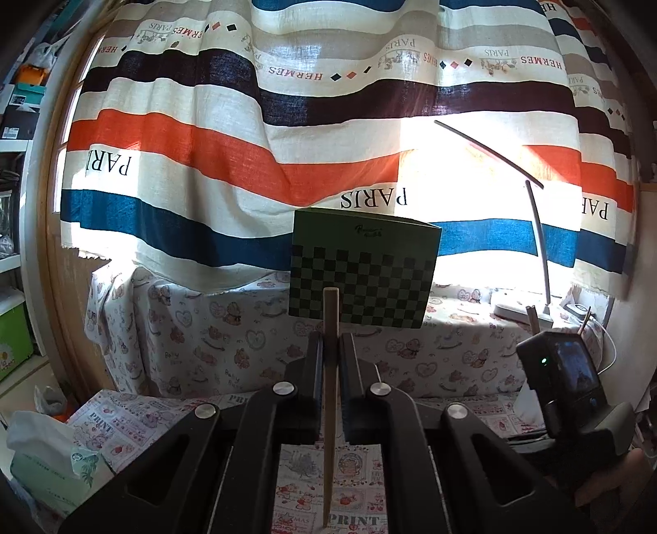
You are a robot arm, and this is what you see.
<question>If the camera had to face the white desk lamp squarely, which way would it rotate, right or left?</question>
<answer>Right.</answer>
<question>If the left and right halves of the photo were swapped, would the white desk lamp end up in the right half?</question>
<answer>No.</answer>
